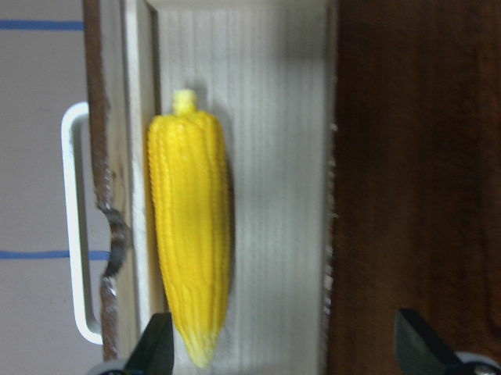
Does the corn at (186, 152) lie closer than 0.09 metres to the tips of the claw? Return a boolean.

False

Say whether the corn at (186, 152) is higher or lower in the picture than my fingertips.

In the picture, the corn at (186, 152) appears higher than the fingertips.

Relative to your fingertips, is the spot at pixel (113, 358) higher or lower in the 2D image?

The spot at pixel (113, 358) is lower in the 2D image.

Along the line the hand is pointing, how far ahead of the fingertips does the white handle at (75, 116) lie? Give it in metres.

0.084 metres more.

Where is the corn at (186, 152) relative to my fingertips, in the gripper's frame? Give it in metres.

Shift 0.055 metres left, 0.072 metres up and 0.079 metres forward.

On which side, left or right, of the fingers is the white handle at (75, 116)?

Hmm, left.

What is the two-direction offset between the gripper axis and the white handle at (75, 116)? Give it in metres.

It's 0.127 metres left and 0.095 metres up.

